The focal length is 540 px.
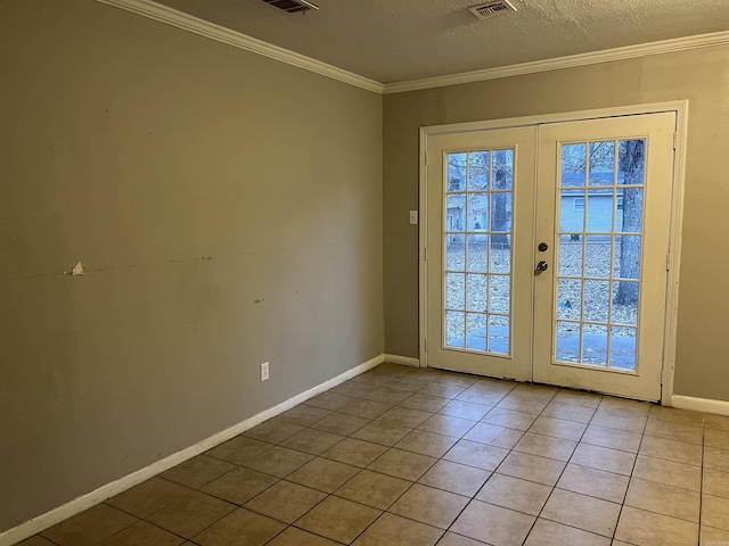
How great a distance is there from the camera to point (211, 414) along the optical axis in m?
3.11

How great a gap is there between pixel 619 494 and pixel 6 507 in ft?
8.80

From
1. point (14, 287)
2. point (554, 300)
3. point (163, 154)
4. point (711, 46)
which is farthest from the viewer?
point (554, 300)

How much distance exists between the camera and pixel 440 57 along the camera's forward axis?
361 centimetres

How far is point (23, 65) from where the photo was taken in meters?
2.18

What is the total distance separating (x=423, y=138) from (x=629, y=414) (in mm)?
2518

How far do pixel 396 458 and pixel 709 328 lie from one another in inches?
87.2

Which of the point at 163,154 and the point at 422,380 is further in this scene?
the point at 422,380

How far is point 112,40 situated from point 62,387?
160 centimetres

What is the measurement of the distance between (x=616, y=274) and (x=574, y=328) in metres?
0.48

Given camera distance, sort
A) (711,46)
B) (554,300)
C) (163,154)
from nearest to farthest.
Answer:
(163,154) < (711,46) < (554,300)

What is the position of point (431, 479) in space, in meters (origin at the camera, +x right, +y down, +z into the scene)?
(0.33, 1.03, 2.68)

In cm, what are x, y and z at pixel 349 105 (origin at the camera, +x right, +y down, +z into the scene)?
(-12, -129, 412)

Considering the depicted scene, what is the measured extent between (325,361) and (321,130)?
5.58ft

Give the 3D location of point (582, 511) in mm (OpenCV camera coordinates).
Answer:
(968, 1059, 2377)

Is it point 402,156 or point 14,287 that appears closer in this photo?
point 14,287

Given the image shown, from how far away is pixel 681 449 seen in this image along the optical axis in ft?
9.70

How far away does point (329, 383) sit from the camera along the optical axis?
13.4 ft

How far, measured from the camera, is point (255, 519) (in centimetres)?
236

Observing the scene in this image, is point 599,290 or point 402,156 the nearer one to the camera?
point 599,290

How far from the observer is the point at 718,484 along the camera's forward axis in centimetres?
260

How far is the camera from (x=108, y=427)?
8.43 ft

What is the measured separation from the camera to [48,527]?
2.31 m
